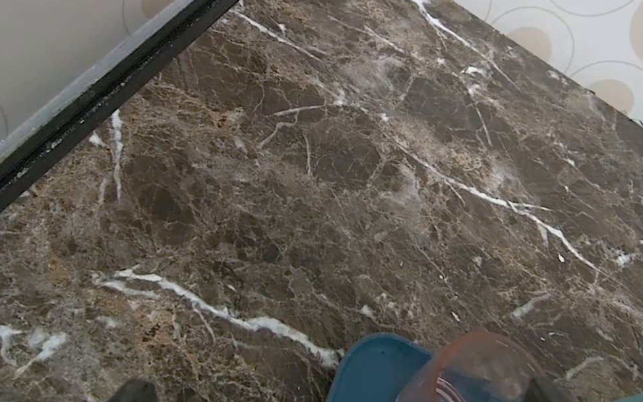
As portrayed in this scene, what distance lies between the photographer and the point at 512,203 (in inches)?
15.43

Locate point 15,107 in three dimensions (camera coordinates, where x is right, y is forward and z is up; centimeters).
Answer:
(-22.7, 33.3, 6.6)

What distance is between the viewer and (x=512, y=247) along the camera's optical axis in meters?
0.372

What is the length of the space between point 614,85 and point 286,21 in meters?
0.392

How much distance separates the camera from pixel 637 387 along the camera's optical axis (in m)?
0.350

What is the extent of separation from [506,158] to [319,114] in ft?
0.598

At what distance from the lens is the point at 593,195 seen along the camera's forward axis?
1.385 ft

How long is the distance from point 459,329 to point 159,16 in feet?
1.230

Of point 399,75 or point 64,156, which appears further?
point 399,75

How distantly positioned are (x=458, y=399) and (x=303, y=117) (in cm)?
22.4

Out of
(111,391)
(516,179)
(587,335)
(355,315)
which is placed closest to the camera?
(111,391)

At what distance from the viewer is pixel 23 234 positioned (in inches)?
11.06

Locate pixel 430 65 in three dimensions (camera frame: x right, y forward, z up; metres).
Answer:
(0.112, 0.438, 0.130)

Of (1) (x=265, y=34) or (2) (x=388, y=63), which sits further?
(2) (x=388, y=63)

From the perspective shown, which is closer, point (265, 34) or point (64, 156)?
point (64, 156)

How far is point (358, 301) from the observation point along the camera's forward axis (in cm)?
31.9

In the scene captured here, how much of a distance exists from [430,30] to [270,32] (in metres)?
0.176

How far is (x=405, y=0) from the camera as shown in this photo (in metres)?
0.469

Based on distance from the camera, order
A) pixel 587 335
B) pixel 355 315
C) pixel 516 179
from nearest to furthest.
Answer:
pixel 355 315 → pixel 587 335 → pixel 516 179

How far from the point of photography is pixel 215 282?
11.80 inches

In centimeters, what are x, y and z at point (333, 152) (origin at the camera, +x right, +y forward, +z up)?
(1.0, 36.4, 3.8)

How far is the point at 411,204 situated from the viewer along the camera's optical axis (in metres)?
0.364

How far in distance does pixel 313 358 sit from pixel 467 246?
15.1 cm
